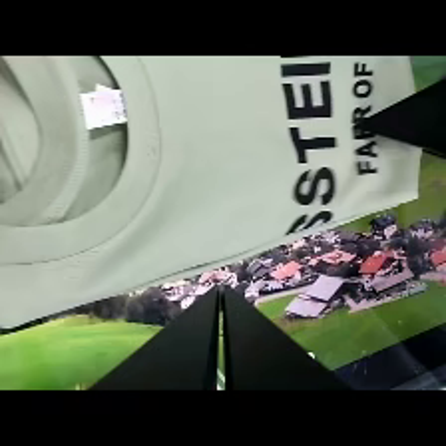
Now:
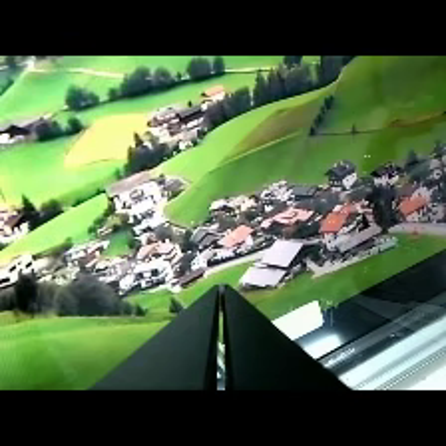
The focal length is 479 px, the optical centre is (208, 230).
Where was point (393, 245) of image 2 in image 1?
[422, 290]
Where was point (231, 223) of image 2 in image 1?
[283, 259]
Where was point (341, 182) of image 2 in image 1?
[382, 231]
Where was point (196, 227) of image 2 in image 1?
[252, 260]
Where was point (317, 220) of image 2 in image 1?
[358, 262]
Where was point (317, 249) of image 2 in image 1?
[355, 288]
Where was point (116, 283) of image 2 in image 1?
[178, 303]
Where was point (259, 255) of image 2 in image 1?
[304, 290]
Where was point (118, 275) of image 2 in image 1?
[180, 296]
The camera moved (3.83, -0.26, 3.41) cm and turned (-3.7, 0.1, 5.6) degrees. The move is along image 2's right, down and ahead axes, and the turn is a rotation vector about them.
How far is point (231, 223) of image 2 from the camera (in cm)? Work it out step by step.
Same point in image 1: (283, 259)
Lens distortion: small
Without the rotation = (283, 259) rotated by (3.7, -0.1, -5.6) degrees = (283, 221)
Parallax in x = 283 - 231 = 52 px
Pixels from centre = 283 - 208 = 75 px
Depth = (focal length * move right - pixels from centre * move ahead) / parallax = (479 * 3.83 - 75 * 3.41) / 52 = (1834.57 - 255.75) / 52 = 1578.82 / 52 = 30.4 cm
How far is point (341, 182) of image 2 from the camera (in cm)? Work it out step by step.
Same point in image 1: (382, 231)
Lens distortion: small
Without the rotation = (382, 231) rotated by (3.7, -0.1, -5.6) degrees = (379, 183)
Parallax in x = 379 - 341 = 38 px
Pixels from centre = 379 - 208 = 171 px
Depth = (focal length * move right - pixels from centre * move ahead) / parallax = (479 * 3.83 - 171 * 3.41) / 38 = (1834.57 - 583.11) / 38 = 1251.46 / 38 = 32.9 cm
